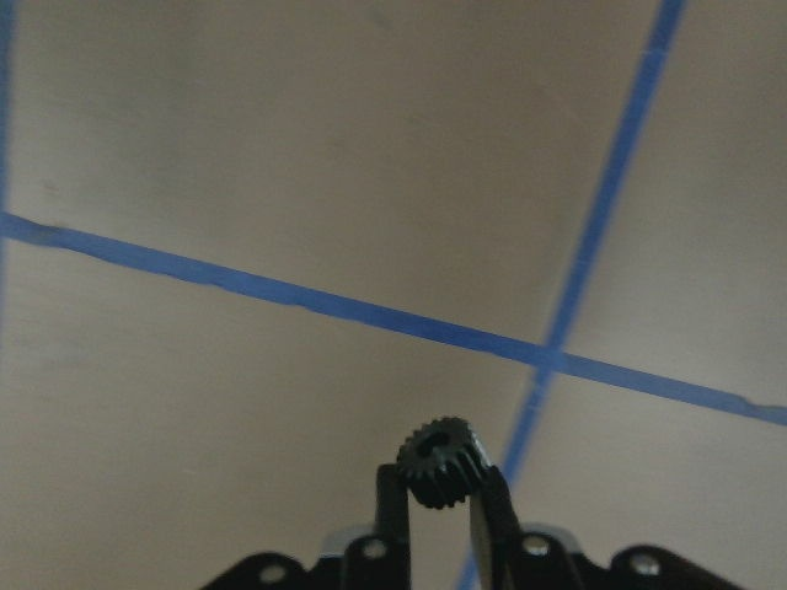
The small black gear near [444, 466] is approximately 22 mm in width.
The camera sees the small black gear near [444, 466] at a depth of 145 mm.
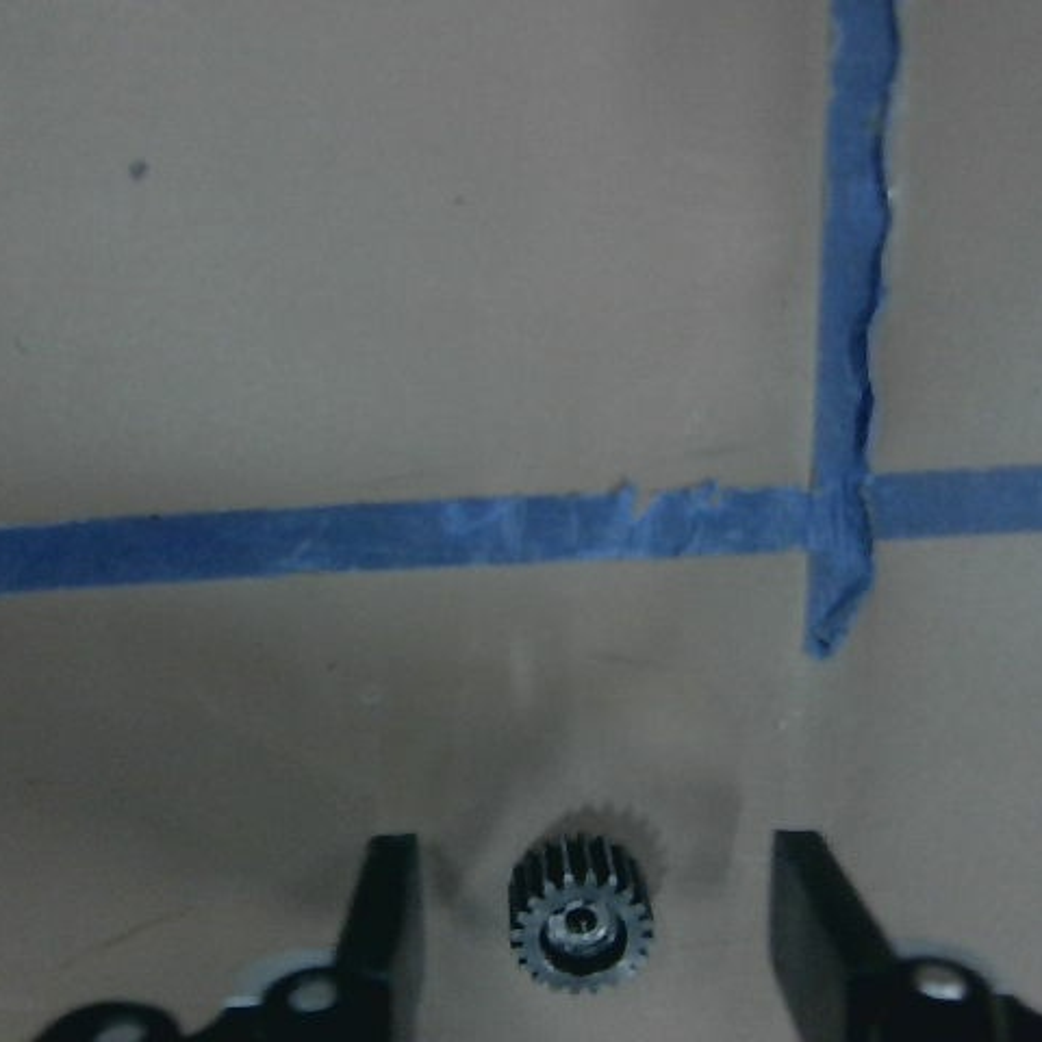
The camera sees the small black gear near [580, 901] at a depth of 151 mm.
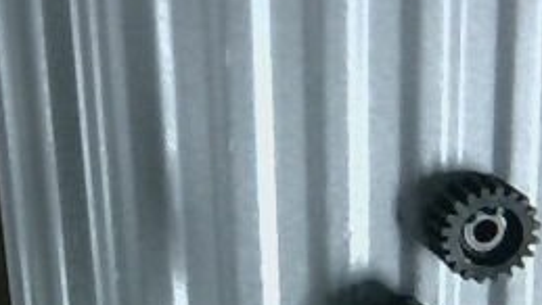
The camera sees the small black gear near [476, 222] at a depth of 207 mm.
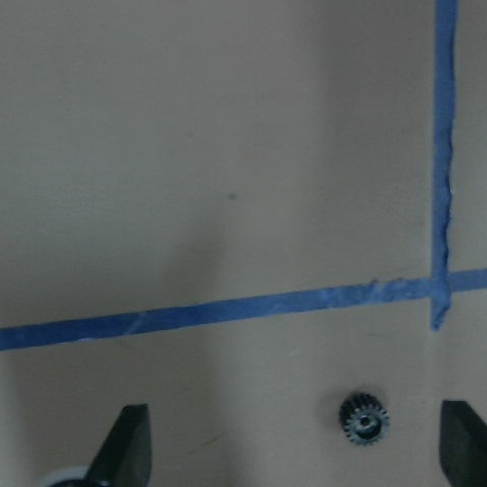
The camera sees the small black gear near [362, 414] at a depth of 221 mm.
